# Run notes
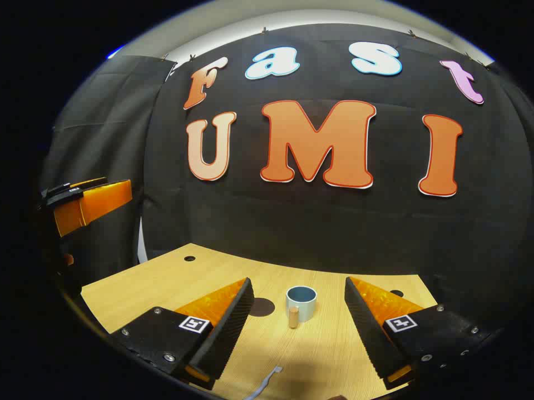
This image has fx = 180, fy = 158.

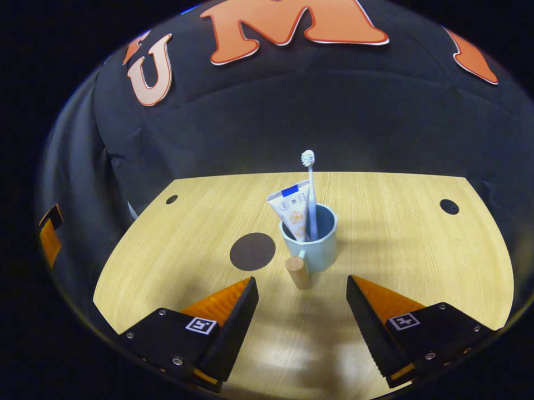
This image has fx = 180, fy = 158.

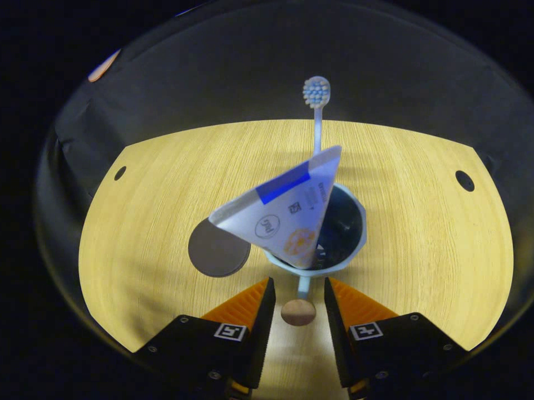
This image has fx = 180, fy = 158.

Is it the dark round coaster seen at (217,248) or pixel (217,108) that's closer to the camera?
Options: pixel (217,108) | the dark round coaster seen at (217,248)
the dark round coaster seen at (217,248)
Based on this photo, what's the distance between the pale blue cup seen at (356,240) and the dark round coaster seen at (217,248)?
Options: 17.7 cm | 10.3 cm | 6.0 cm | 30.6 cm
17.7 cm
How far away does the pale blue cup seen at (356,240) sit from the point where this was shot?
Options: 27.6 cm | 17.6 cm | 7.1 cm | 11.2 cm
11.2 cm
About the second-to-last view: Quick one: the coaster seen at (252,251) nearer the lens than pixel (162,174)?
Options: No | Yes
Yes
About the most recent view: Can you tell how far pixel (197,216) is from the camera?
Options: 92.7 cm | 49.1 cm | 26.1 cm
26.1 cm
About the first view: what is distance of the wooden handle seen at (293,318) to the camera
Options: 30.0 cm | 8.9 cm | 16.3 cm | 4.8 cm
30.0 cm
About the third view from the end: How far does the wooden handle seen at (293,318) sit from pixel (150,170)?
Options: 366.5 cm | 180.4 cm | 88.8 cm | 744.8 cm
88.8 cm
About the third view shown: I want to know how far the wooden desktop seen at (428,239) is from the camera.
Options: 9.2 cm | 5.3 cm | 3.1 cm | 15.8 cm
15.8 cm
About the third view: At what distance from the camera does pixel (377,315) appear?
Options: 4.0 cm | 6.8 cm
6.8 cm
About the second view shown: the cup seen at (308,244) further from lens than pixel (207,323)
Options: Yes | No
Yes
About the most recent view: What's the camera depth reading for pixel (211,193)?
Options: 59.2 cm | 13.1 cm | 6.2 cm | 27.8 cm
27.8 cm
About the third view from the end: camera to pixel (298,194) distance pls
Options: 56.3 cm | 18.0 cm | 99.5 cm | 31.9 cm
56.3 cm
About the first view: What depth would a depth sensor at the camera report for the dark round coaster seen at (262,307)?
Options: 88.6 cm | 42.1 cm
42.1 cm
